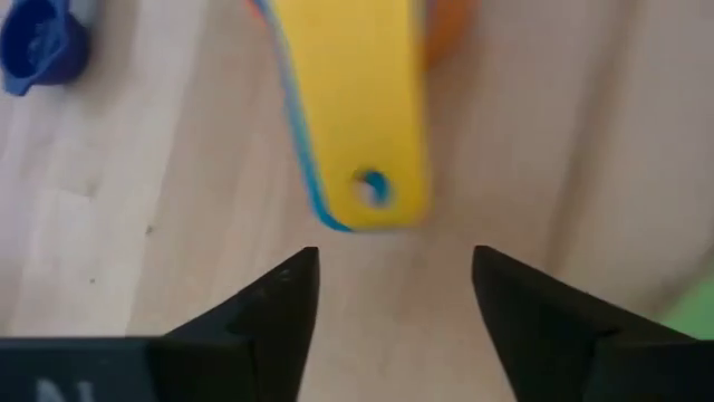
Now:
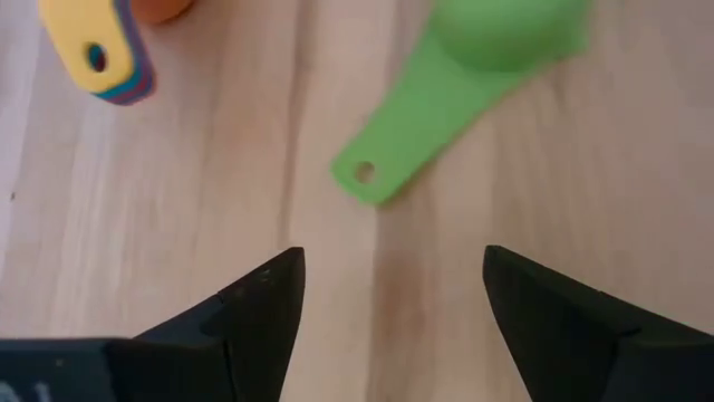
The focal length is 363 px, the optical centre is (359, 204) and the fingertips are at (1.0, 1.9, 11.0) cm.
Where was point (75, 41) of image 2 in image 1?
[346, 168]
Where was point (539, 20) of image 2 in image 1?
out of view
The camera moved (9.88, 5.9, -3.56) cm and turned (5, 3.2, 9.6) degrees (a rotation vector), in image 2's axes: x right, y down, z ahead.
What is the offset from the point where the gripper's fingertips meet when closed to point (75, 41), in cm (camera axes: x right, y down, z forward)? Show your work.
Same point in image 1: (346, 168)
Lens distortion: small
Corrected for the turn = (346, 168) rotated by (-5, -3.2, -9.6) degrees = (323, 204)
Shift in x = 323 − 75 = 248 px
Pixels from centre = 323 − 359 = -36 px
Depth = (focal length × move right − pixels from centre × move ahead) / shift = (363 × 9.88 − (-36) × (-3.56)) / 248 = (3586.44 − 128.16) / 248 = 3458.28 / 248 = 13.9 cm
Right of the camera ≈ -11.0 cm
Down from the camera ≈ -6.4 cm
Offset = (right, down, depth) − fingertips = (-11.0, -6.4, 13.9) − (1.0, 1.9, 11.0) = (-12.0, -8.3, 2.9) cm
Between the fingers? no
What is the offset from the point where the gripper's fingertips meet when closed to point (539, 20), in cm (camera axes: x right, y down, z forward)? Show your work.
Same point in image 1: out of view, so can't triangulate
Depth ≈ 12.6 cm
Right of the camera = (x − centre x) × depth / focal length = (539 − 359) × 12.6 / 363 = 6.2 cm
Down from the camera = (y − centre y) × depth / focal length = (20 − 204) × 12.6 / 363 = -6.4 cm
Offset = (right, down, depth) − fingertips = (6.2, -6.4, 12.6) − (1.0, 1.9, 11.0) = (5.2, -8.3, 1.6) cm
Between the fingers? no
